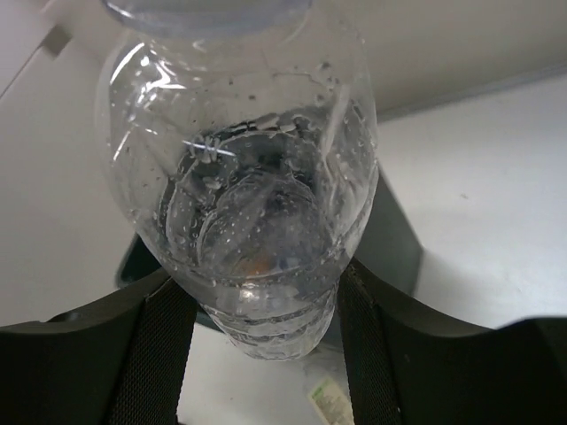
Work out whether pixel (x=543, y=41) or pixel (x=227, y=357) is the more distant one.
pixel (x=227, y=357)
